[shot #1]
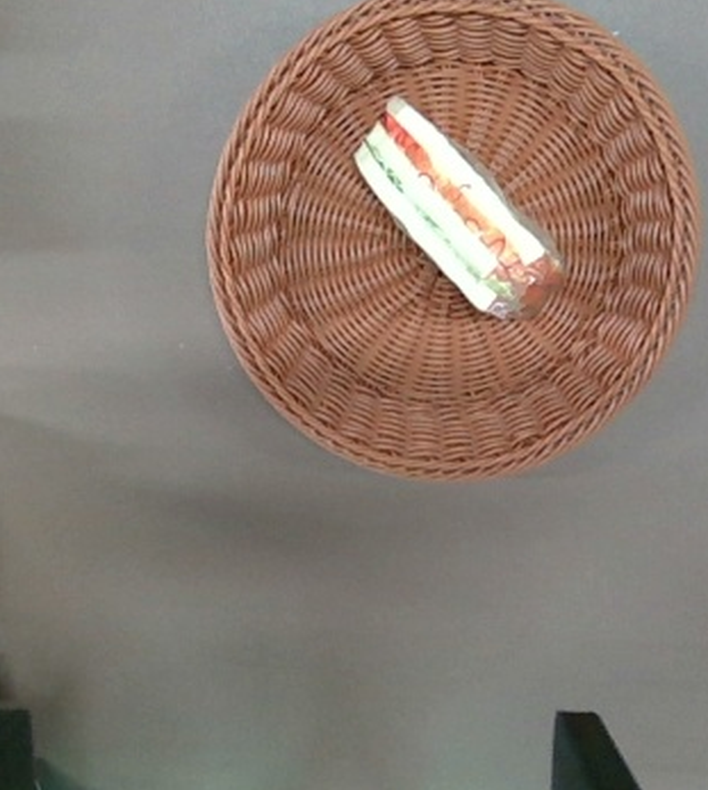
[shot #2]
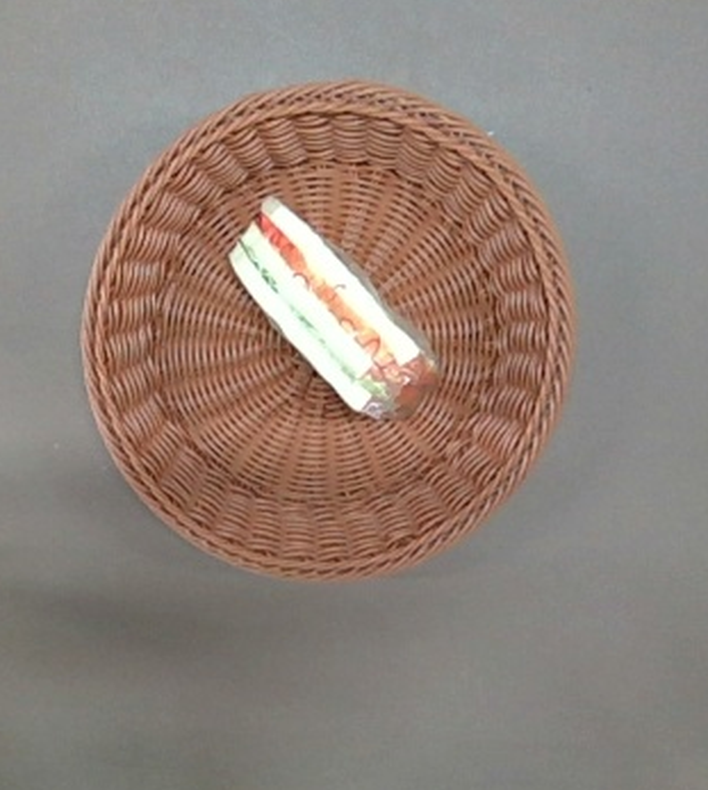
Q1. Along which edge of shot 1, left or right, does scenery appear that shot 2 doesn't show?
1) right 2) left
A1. 2)

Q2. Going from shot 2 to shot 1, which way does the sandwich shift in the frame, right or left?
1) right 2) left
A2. 1)

